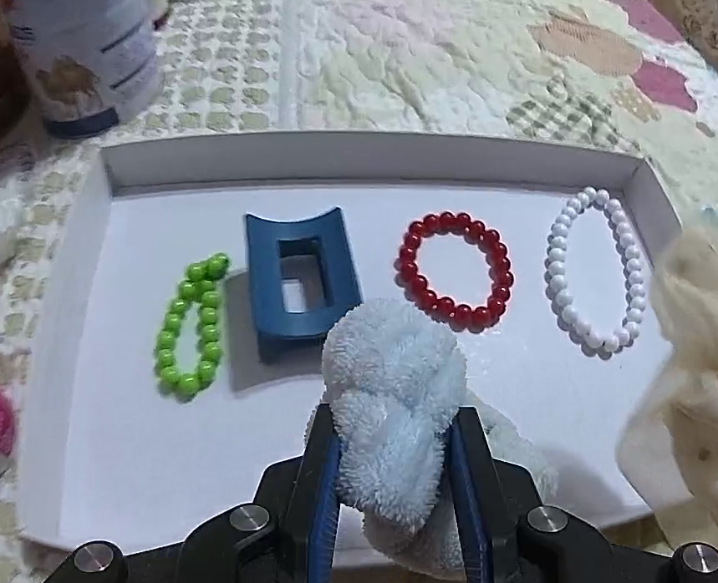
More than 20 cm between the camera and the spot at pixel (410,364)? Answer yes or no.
no
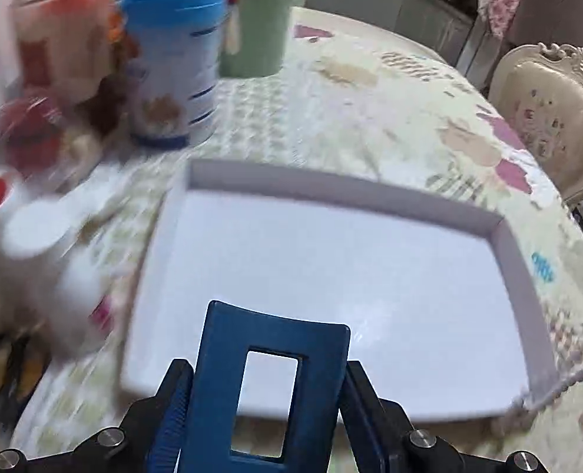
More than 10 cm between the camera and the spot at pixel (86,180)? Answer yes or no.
yes
